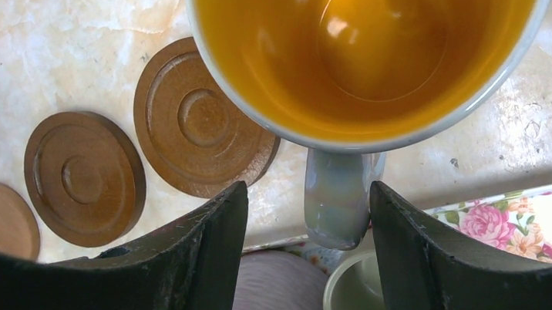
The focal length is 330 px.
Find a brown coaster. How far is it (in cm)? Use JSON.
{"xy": [85, 173], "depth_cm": 26.2}
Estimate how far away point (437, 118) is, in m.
0.08
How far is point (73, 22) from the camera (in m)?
0.25
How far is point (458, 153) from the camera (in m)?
0.20
